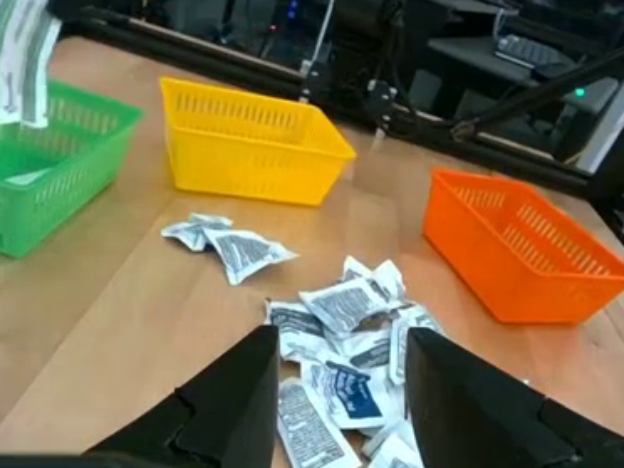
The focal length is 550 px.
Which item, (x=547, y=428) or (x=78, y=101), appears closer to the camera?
(x=547, y=428)

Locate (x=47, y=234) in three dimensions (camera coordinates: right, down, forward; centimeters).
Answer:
(-16.1, 0.0, 32.3)

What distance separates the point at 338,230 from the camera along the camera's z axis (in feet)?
1.476

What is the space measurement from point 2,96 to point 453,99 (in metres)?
1.274

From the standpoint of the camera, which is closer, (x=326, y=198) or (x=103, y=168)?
(x=103, y=168)

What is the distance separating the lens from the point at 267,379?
8.8 centimetres

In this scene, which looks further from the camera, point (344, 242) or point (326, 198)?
point (326, 198)

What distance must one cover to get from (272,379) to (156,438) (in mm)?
32

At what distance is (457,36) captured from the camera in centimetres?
150.6

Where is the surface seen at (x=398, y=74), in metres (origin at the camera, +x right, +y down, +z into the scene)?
(0.108, -0.200, 0.700)

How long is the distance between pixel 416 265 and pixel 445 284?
0.027 metres

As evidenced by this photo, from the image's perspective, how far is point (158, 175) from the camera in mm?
436

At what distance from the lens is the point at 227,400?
72mm

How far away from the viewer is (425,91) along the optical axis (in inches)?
55.92

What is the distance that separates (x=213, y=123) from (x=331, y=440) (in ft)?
1.088

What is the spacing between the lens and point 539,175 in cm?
73.0

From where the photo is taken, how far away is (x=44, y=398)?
228 millimetres
